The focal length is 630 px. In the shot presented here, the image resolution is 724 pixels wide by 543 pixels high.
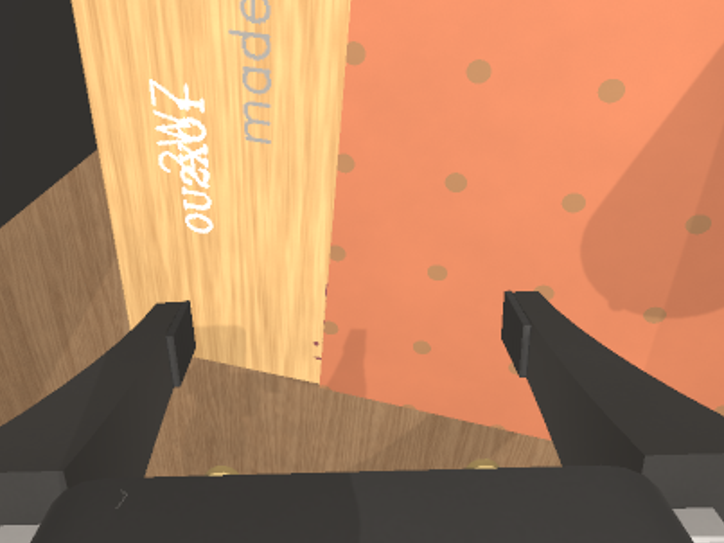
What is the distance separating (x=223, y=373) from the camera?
1515mm

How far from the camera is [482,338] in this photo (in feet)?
1.19

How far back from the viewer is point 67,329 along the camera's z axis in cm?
153.7

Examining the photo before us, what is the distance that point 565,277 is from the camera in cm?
32.7

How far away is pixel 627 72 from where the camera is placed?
0.26 metres

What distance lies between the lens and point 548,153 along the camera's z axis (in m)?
0.29

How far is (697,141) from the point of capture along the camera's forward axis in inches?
10.76

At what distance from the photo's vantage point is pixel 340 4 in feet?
0.87

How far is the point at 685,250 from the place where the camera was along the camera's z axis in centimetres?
30.5
